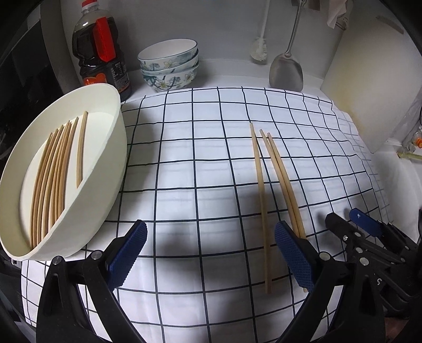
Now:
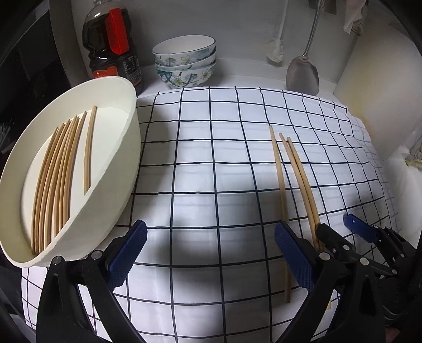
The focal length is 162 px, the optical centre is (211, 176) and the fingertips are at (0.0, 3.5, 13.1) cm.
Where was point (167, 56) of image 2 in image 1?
[151, 61]
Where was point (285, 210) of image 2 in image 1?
[263, 203]
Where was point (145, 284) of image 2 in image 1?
[132, 274]
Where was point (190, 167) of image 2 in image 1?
[173, 165]
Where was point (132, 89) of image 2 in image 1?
[116, 96]
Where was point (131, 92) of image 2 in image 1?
[116, 98]
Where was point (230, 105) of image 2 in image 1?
[212, 105]
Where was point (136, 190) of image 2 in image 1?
[123, 188]
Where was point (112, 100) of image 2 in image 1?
[100, 105]
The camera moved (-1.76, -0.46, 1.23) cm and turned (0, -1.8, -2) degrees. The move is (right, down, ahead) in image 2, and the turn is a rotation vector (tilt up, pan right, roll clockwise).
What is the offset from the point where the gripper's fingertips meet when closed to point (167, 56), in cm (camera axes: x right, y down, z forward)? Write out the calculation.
Match in image 1: (151, 61)
Lens distortion: too large to triangulate
Estimated depth ≈ 19.8 cm
Right of the camera ≈ -6.8 cm
Down from the camera ≈ -19.0 cm
From the fingertips = (right, down, depth) − fingertips = (-6.8, -19.0, 19.8) − (0.0, 3.5, 13.1) = (-6.8, -22.5, 6.7) cm
Between the fingers? no
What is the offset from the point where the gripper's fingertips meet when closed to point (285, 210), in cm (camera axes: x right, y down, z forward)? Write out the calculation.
Match in image 1: (263, 203)
Lens distortion: too large to triangulate
Estimated depth ≈ 17.0 cm
Right of the camera ≈ 8.5 cm
Down from the camera ≈ 3.8 cm
From the fingertips = (right, down, depth) − fingertips = (8.5, 3.8, 17.0) − (0.0, 3.5, 13.1) = (8.5, 0.3, 3.9) cm
Between the fingers? no
